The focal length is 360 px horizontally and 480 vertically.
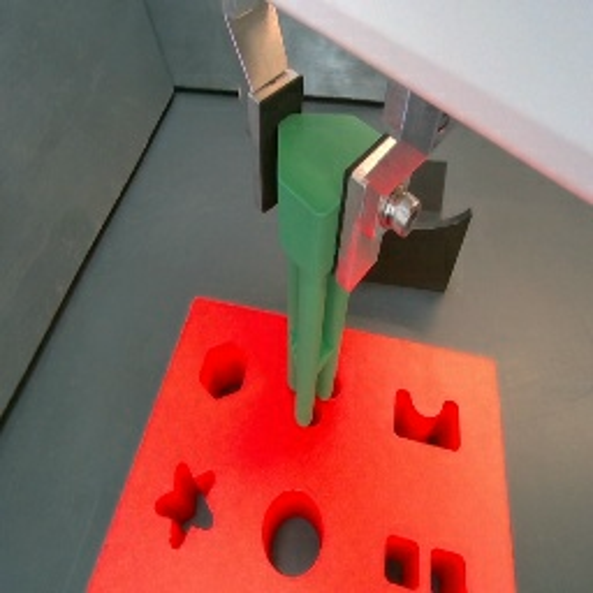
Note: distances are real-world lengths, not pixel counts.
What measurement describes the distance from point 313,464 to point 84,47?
45.0 cm

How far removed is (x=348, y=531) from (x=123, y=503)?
0.450 ft

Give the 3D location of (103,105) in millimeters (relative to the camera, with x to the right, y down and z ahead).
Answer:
(-227, -177, 437)

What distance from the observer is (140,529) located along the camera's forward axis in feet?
0.705

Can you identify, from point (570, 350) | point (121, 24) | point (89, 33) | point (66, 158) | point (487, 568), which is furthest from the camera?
point (121, 24)

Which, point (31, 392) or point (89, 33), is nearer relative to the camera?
point (31, 392)

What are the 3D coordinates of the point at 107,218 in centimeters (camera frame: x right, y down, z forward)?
(-21.0, -7.0, 41.7)

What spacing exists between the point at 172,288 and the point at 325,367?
0.208 meters

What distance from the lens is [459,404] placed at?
24.2 centimetres

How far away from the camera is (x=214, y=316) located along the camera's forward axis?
0.285m

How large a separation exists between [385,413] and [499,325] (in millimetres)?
154

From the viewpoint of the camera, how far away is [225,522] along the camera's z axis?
21.4cm

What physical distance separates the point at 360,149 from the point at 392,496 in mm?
160

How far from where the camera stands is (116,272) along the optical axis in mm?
378

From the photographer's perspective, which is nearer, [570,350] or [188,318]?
[188,318]

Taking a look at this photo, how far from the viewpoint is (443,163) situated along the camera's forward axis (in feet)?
1.230

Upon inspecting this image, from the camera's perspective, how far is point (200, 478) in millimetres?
229

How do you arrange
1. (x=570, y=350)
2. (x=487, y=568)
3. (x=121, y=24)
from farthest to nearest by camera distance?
(x=121, y=24), (x=570, y=350), (x=487, y=568)

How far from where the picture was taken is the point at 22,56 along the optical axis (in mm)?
372

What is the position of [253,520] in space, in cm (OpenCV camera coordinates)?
(-2.1, 9.8, 21.4)

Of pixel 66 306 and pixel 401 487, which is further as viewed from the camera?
pixel 66 306

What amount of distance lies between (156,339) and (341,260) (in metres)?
0.251

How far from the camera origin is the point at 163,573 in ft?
0.667
